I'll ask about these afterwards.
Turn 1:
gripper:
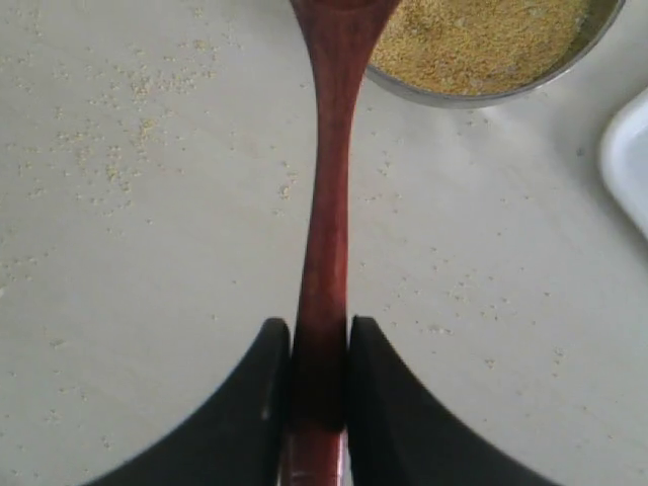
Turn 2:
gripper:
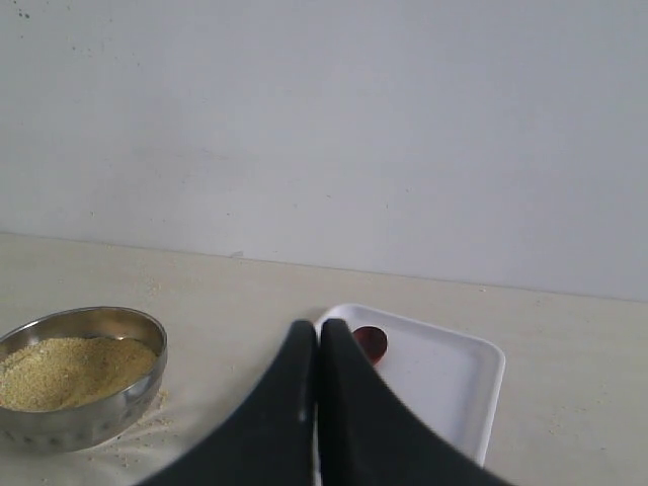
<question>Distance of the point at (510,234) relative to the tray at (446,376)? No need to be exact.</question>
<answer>0.24 meters.</answer>
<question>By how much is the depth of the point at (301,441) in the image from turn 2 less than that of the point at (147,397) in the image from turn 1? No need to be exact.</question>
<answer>0.21 meters.</answer>
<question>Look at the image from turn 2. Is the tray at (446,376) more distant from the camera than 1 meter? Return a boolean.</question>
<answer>False</answer>
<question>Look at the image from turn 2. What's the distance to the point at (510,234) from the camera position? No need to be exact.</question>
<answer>0.65 meters.</answer>
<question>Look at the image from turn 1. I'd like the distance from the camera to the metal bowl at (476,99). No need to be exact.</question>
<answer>0.22 meters.</answer>
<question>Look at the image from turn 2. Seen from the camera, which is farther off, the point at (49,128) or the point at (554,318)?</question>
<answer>The point at (49,128).</answer>
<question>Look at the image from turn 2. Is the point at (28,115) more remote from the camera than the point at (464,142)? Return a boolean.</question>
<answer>True</answer>
